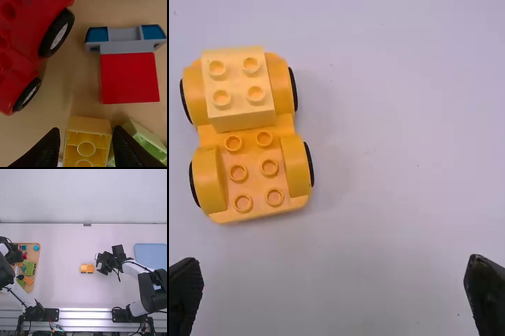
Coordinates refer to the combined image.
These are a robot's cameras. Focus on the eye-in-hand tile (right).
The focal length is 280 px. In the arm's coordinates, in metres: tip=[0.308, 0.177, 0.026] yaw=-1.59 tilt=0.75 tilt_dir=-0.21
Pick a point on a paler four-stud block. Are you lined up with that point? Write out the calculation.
Paler four-stud block: pixel (240, 90)
Spot straight below the gripper: (312, 263)
Error right in the picture ≈ -0.043 m
Error up in the picture ≈ 0.084 m
Picture right, in the arm's axes = (cos(yaw), sin(yaw)) = (cos(-1.59), sin(-1.59)) = (-0.019, -1.000)
Picture up, in the arm's axes = (-sin(yaw), cos(yaw)) = (1.000, -0.019)
Move = error right * picture right + error up * picture up = -0.043 * (-0.019, -1.000) + 0.084 * (1.000, -0.019) = (0.085, 0.041) m
New position = tip + move = (0.308, 0.177) + (0.085, 0.041) = (0.393, 0.218) m
Length of the move = sqrt(0.085^2 + 0.041^2) = 0.094 m
Lined up (within 0.02 m)? 0.094 >= 0.02, so no
